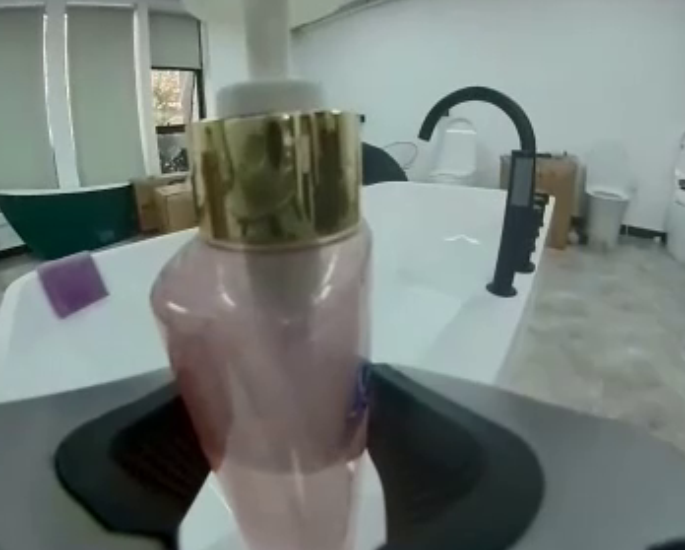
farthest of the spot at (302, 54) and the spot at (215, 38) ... The spot at (302, 54).
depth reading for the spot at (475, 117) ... 2.74 metres.
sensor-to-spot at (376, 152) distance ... 2.51 metres.
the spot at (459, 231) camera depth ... 1.21 metres.
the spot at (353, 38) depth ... 3.10 metres.
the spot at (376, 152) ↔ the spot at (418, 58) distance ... 1.46 metres.
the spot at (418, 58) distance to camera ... 2.79 metres.
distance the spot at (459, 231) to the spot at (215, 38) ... 3.81 metres.
